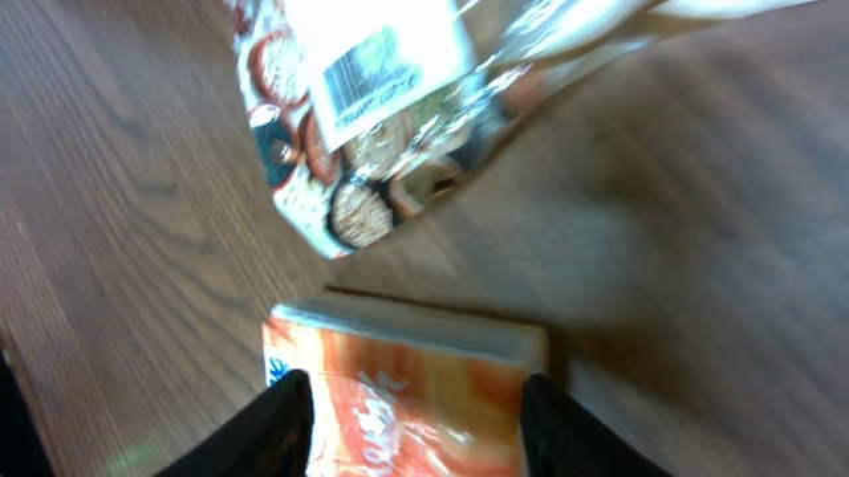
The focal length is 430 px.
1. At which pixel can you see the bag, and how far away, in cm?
385,80, 9.3 cm
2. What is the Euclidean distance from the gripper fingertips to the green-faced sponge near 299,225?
No green-faced sponge visible
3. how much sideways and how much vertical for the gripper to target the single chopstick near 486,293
Not visible
